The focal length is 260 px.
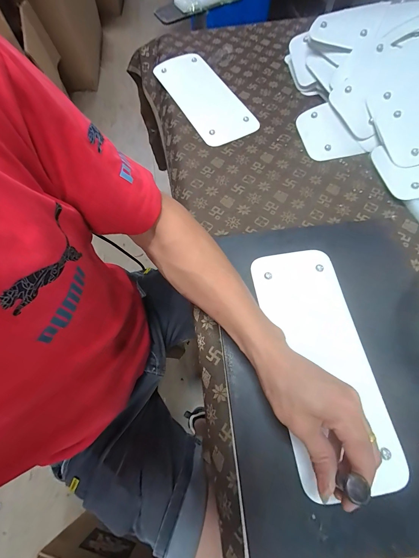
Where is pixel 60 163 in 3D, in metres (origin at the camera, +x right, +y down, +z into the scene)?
(-0.123, -0.096, 0.216)

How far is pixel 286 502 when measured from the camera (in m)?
0.282

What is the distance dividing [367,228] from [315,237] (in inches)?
3.36

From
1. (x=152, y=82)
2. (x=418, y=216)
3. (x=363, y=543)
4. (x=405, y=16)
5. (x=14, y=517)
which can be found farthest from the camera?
(x=14, y=517)

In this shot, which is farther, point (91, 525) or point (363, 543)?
point (91, 525)

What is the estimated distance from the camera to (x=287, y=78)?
1.916 feet

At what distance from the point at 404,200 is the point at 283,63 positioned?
0.432 metres

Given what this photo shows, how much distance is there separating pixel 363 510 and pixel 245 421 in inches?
5.77

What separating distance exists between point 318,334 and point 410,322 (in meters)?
0.134

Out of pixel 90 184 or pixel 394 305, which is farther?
pixel 394 305

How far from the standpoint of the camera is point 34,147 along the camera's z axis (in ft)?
0.647

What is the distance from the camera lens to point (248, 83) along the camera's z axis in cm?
57.6

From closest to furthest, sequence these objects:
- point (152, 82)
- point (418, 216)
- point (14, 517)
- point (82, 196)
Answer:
1. point (82, 196)
2. point (418, 216)
3. point (152, 82)
4. point (14, 517)

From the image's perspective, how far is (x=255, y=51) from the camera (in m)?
0.619

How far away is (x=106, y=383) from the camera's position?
36.3 cm

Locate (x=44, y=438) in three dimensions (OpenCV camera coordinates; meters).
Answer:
(-0.172, 0.167, 0.272)

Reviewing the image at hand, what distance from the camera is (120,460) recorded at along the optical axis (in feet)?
1.366

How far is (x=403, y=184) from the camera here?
1.432 feet

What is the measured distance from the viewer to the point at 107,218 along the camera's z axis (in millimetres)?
267

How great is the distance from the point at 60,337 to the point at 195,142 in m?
0.427

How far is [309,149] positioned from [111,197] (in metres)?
0.407

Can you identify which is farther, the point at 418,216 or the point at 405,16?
the point at 405,16

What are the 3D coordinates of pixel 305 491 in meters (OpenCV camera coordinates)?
(0.104, 0.233, 0.285)
